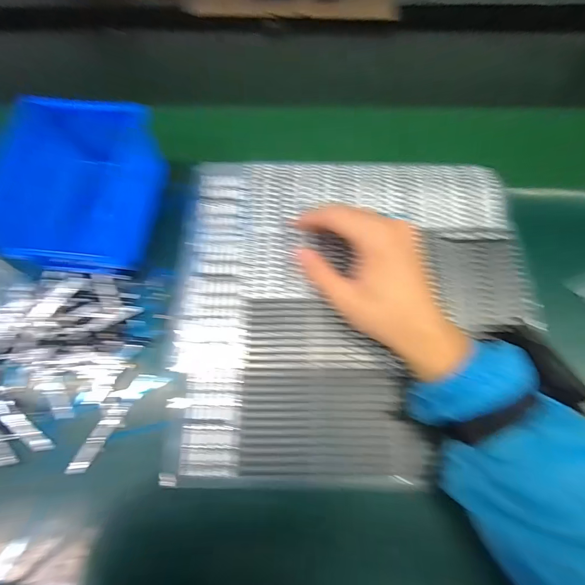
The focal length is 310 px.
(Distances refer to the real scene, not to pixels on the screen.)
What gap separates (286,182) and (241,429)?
0.777ft

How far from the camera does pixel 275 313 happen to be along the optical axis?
0.279 meters

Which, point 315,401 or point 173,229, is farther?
point 173,229

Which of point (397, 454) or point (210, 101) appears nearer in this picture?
point (397, 454)

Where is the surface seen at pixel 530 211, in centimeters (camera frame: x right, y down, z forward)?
(23.8, -8.1, 31.2)

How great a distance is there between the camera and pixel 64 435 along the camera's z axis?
9.98 inches

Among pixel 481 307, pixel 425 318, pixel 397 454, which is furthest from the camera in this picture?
pixel 481 307

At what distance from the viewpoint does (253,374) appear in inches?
10.35

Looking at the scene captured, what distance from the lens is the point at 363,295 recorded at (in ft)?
0.776

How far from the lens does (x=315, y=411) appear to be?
256mm

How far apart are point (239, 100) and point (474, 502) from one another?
0.594 metres

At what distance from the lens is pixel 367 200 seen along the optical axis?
31.5cm

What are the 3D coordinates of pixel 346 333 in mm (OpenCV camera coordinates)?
(47, 36, 271)

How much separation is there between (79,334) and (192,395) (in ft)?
0.380

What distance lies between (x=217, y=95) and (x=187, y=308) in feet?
1.318

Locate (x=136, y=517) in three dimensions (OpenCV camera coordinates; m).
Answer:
(-0.127, 0.184, 0.255)

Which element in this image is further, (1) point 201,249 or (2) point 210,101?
(2) point 210,101

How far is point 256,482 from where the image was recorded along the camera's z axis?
240 millimetres

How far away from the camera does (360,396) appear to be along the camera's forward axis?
0.848 feet

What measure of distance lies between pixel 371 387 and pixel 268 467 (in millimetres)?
103

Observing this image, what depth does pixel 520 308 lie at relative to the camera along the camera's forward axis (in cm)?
27.4

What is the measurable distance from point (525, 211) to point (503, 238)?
0.051 meters

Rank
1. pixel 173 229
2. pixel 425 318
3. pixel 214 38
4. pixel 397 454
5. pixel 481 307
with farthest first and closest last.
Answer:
pixel 214 38, pixel 173 229, pixel 481 307, pixel 397 454, pixel 425 318
